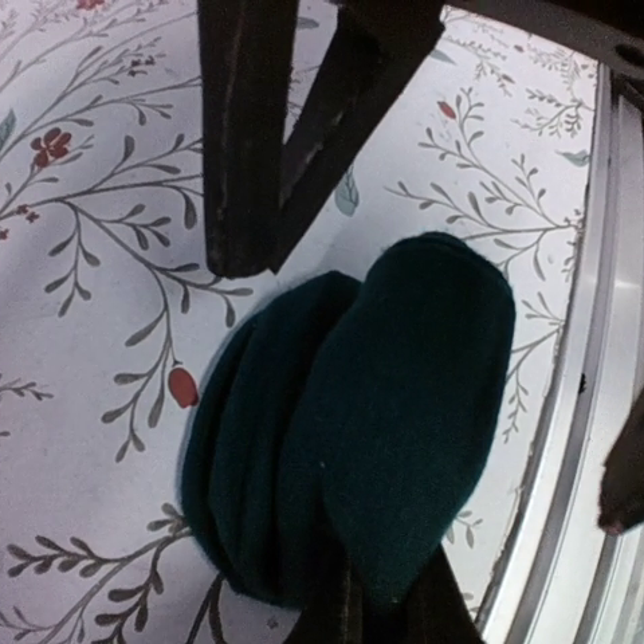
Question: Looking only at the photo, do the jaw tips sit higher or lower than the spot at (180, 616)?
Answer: higher

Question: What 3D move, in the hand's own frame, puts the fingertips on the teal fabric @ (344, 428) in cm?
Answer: left by 1, up by 3, forward by 0

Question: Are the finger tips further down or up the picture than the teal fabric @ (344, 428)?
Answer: down

